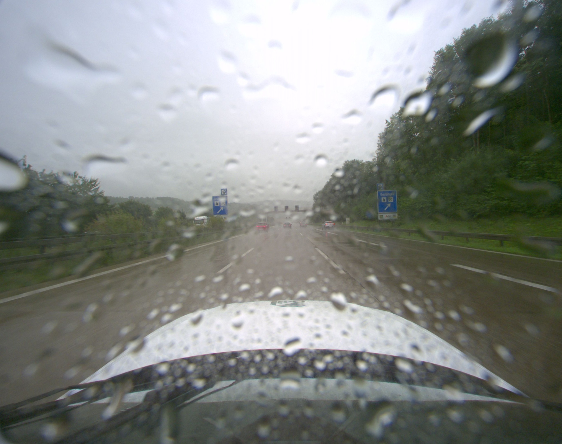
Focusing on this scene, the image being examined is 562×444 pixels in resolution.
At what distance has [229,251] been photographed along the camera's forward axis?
27.4 meters

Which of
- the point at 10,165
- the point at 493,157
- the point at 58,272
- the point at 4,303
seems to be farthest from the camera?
the point at 10,165

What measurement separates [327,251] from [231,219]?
19359 millimetres

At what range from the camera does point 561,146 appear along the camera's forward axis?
45.3ft

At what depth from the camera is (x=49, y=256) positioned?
636 cm

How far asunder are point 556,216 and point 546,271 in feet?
33.2

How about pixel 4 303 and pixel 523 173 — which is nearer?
pixel 4 303

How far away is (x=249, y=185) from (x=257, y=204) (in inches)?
106

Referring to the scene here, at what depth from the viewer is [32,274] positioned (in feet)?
19.0

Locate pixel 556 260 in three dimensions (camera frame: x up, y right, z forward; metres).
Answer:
(-1.40, 9.75, 7.56)

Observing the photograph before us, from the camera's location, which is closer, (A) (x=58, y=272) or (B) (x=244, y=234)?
(A) (x=58, y=272)

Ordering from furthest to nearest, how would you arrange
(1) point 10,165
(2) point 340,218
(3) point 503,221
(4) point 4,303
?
(2) point 340,218 > (1) point 10,165 > (3) point 503,221 > (4) point 4,303

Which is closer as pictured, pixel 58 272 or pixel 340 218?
pixel 58 272

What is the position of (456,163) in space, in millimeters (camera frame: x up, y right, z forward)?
(4918, 14794, 18188)

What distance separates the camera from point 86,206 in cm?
3209

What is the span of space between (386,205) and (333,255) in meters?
20.2

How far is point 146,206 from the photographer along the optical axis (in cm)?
4499

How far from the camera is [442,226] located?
18803 millimetres

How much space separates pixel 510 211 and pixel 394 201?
39.9ft

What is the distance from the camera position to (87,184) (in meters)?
34.7

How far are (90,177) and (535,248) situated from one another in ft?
171

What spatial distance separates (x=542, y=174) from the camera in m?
13.1

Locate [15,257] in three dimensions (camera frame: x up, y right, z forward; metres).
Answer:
(-1.10, -8.13, 6.35)
